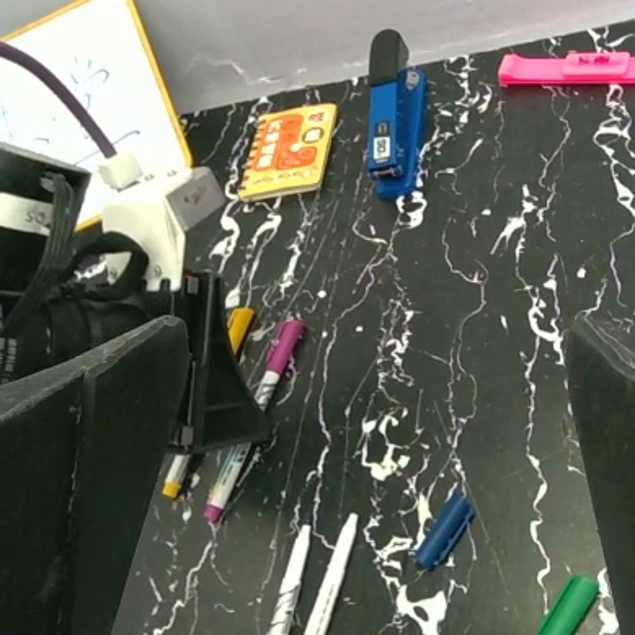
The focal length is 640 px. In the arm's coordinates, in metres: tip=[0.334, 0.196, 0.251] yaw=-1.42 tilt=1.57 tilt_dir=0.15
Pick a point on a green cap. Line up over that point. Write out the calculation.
Green cap: pixel (578, 595)
Spot straight below the gripper: (557, 569)
Gap right in the image ≈ 0.010 m
Gap up in the image ≈ -0.015 m
Image right, in the arm's axes = (cos(yaw), sin(yaw)) = (cos(-1.42), sin(-1.42)) = (0.150, -0.989)
Image up, in the arm's axes = (-sin(yaw), cos(yaw)) = (0.989, 0.150)
Move = gap right × image right + gap up × image up = 0.010 × (0.150, -0.989) + (-0.015) × (0.989, 0.150) = (-0.013, -0.012) m
New position = tip + move = (0.334, 0.196) + (-0.013, -0.012) = (0.321, 0.184) m
Distance to move = √((-0.013)² + (-0.012)²) = 0.018 m
Lined up before moving (within 0.02 m)? 0.018 < 0.02, so yes
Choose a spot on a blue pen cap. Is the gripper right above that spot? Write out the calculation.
Blue pen cap: pixel (448, 529)
Spot straight below the gripper: (557, 569)
Gap right in the image ≈ -0.053 m
Gap up in the image ≈ 0.023 m
Image right, in the arm's axes = (cos(yaw), sin(yaw)) = (cos(-1.42), sin(-1.42)) = (0.150, -0.989)
Image up, in the arm's axes = (-sin(yaw), cos(yaw)) = (0.989, 0.150)
Move = gap right × image right + gap up × image up = -0.053 × (0.150, -0.989) + 0.023 × (0.989, 0.150) = (0.015, 0.056) m
New position = tip + move = (0.334, 0.196) + (0.015, 0.056) = (0.349, 0.252) m
Distance to move = √(0.015² + 0.056²) = 0.058 m
Lined up (within 0.02 m)? 0.058 ≥ 0.02, so no
